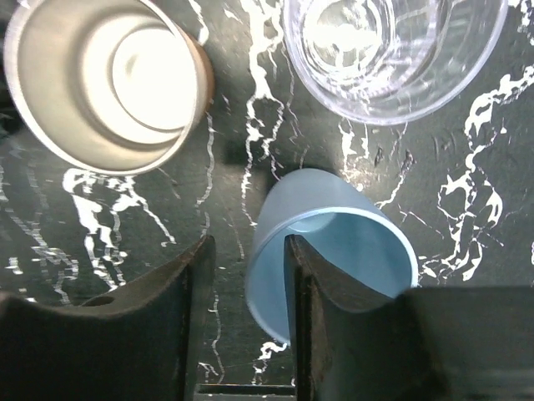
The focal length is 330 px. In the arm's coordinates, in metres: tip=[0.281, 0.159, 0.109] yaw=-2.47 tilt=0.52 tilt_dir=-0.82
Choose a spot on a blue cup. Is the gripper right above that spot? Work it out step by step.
Blue cup: pixel (312, 205)
Spot straight below the gripper: (249, 240)
Error right in the picture ≈ 0.026 m
Error up in the picture ≈ 0.019 m
Picture right, in the arm's axes = (cos(yaw), sin(yaw)) = (cos(-2.47), sin(-2.47)) = (-0.783, -0.622)
Picture up, in the arm's axes = (-sin(yaw), cos(yaw)) = (0.622, -0.783)
Move = error right * picture right + error up * picture up = 0.026 * (-0.783, -0.622) + 0.019 * (0.622, -0.783) = (-0.009, -0.031) m
New position = tip + move = (0.281, 0.159) + (-0.009, -0.031) = (0.272, 0.128) m
Distance to move = sqrt((-0.009)^2 + (-0.031)^2) = 0.032 m
Lined up (within 0.02 m)? 0.032 >= 0.02, so no
